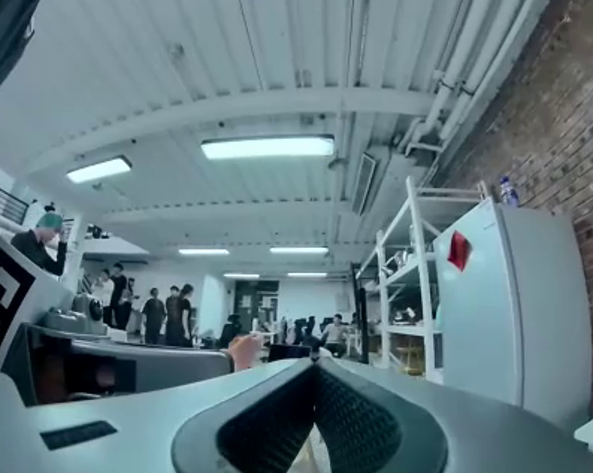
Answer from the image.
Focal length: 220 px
So how far away from us is the point at (415, 143) in this picture, in feet?
Answer: approximately 5.8 ft
Does the camera see the point at (390, 148) at a greater distance than the point at (324, 224)?
Answer: no
Depth estimate for the point at (193, 275), please. (Unit: feet)
Answer: approximately 13.7 ft
How much distance separates the camera from the point at (513, 317), in feet?
Answer: approximately 1.7 ft
Find the distance between the point at (324, 251) and the camera. (Unit: feet)
Answer: approximately 13.4 ft
